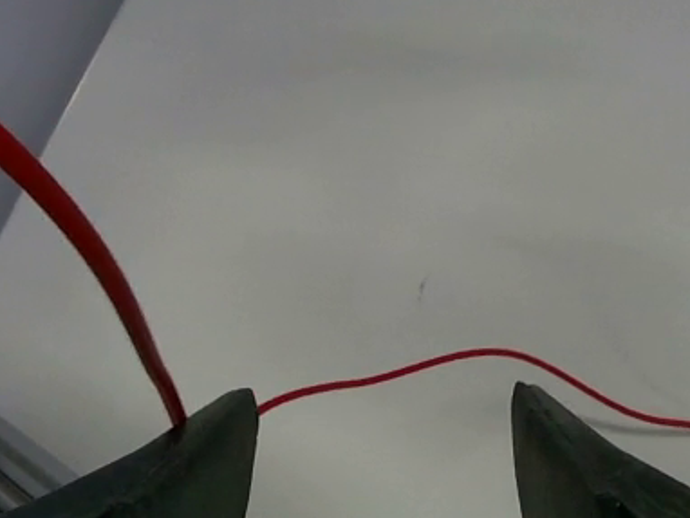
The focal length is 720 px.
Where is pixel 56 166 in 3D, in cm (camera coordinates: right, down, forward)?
(-24.7, -7.8, 64.4)

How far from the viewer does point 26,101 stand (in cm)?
70.8

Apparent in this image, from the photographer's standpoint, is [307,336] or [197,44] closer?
[307,336]

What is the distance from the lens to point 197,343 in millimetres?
457

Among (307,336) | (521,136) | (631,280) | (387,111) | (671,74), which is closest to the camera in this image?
(631,280)

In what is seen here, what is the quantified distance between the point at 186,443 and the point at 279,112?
0.412 metres

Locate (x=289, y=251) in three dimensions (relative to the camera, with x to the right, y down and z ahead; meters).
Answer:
(-0.033, -0.004, 0.444)

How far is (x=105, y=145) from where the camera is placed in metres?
0.612

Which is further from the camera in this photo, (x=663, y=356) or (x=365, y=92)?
(x=365, y=92)

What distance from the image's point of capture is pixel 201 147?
53.7cm

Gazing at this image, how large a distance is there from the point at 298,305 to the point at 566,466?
0.330 m

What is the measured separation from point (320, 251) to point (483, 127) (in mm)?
119

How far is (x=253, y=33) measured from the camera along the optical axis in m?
0.557

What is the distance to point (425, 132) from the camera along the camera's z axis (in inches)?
16.57

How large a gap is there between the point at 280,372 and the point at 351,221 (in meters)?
0.097

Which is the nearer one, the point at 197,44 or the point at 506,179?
the point at 506,179

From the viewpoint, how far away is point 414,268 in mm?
386

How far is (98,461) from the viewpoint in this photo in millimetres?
466

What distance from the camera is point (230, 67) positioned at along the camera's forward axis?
0.557m

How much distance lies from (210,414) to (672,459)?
0.221 metres

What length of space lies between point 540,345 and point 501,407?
1.35 inches

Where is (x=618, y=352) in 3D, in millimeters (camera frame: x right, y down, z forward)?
(121, 41, 305)

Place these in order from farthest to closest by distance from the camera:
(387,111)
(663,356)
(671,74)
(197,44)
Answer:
(197,44)
(387,111)
(671,74)
(663,356)
